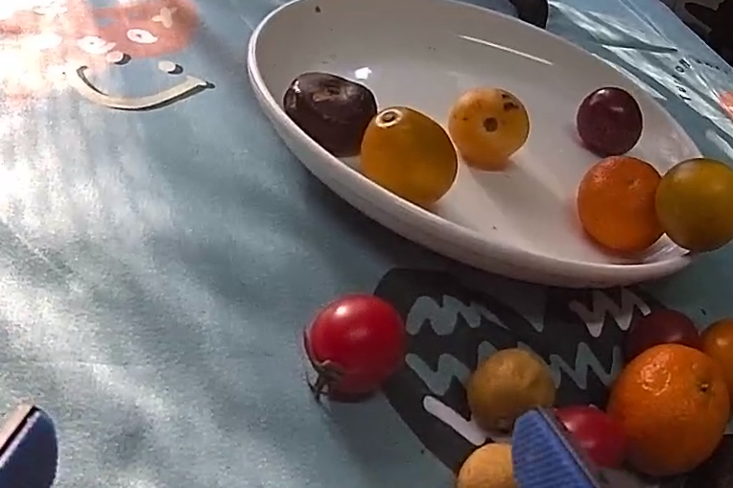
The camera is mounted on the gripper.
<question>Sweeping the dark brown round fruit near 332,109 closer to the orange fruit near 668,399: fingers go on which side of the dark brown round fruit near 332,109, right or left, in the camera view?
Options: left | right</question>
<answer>left</answer>
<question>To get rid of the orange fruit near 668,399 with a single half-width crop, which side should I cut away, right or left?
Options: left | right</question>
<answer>right</answer>
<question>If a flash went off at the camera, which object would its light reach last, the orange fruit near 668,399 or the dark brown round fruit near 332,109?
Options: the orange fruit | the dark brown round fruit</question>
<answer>the dark brown round fruit</answer>
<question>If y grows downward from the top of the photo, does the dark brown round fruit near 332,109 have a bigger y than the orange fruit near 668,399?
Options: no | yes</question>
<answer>no</answer>
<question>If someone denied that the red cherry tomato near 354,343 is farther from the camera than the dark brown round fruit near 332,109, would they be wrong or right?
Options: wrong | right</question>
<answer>right</answer>
